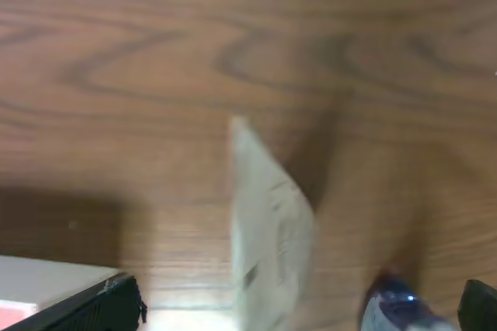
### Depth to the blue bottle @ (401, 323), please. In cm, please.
20.0 cm.

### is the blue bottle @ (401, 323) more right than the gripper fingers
Yes.

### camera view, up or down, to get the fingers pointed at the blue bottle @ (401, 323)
Down.

